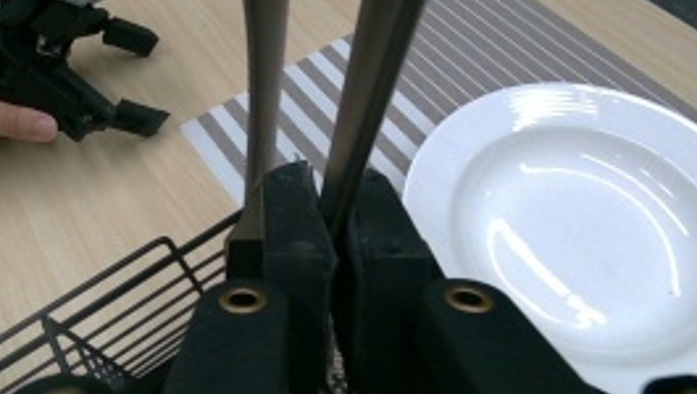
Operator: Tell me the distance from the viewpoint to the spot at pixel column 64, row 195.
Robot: About 15 inches.
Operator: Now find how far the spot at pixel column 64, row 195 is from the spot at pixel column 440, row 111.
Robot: It comes to 11 inches.
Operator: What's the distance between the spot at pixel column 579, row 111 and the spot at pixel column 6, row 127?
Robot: Close to 15 inches.
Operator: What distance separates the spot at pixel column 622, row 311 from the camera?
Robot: Approximately 14 inches.
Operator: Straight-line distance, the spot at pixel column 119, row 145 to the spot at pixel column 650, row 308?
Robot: roughly 14 inches
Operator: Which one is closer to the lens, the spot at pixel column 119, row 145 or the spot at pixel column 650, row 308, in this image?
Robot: The spot at pixel column 650, row 308 is closer.
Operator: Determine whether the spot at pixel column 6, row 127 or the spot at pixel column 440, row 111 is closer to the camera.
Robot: I'd say the spot at pixel column 6, row 127.
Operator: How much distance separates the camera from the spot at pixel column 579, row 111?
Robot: About 15 inches.
